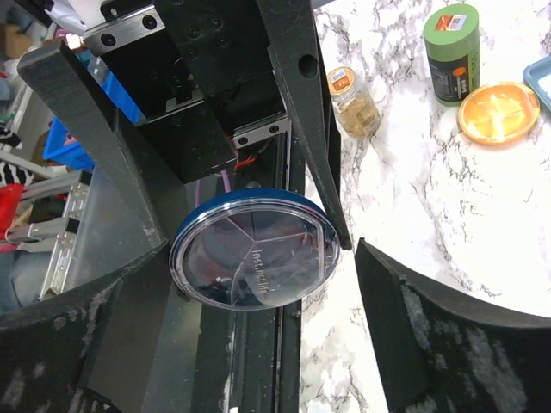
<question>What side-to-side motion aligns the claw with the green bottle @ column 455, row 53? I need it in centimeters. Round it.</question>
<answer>It's 18 centimetres to the right.</answer>
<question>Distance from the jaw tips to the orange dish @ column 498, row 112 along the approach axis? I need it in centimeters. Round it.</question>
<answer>It's 24 centimetres.</answer>
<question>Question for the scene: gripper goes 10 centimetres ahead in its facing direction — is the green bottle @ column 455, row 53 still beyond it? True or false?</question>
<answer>True</answer>
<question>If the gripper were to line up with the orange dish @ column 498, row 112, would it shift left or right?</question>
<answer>Going by the photo, right.</answer>
